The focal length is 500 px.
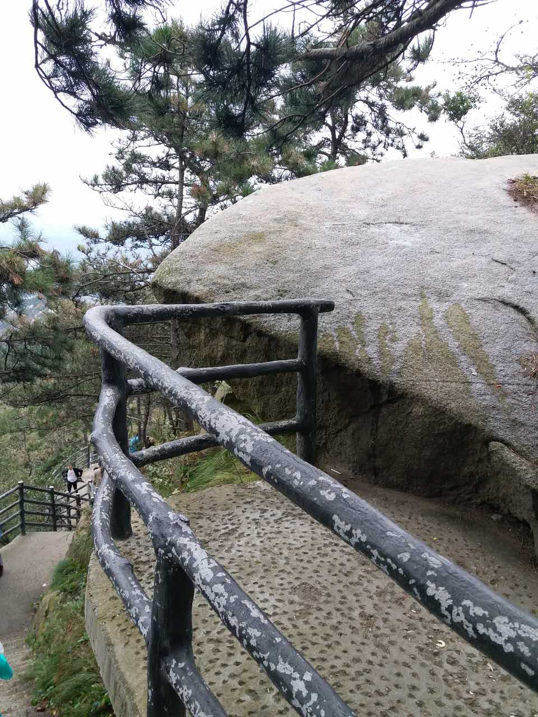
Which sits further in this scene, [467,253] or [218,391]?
[218,391]

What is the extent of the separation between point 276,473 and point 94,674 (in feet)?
7.83

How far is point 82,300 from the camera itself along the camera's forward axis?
10461 millimetres

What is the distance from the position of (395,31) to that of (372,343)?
92.5 inches

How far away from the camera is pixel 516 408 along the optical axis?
2.11 m

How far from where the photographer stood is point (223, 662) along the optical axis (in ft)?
4.43

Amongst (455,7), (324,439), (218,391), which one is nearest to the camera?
(324,439)

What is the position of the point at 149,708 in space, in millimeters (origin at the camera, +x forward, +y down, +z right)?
(900, 628, -214)

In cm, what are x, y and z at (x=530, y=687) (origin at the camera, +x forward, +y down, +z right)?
(41, 27, 21)

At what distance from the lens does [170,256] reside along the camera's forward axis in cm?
297

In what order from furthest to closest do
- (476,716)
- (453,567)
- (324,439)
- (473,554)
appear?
(324,439), (473,554), (476,716), (453,567)

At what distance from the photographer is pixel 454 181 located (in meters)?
3.86

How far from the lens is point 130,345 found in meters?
1.22

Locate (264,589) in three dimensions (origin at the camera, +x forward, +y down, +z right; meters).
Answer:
(1.65, 0.76, -0.02)

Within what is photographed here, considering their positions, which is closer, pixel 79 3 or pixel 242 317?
pixel 242 317

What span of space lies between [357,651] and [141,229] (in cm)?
1080

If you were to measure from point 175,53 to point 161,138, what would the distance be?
7278 millimetres

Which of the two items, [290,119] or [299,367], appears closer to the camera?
[299,367]

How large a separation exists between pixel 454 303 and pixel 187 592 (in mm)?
2152

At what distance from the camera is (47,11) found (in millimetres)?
3166

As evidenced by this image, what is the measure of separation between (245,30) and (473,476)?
321cm

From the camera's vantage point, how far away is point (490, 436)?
6.76 ft

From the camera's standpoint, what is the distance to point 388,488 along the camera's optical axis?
2416 mm
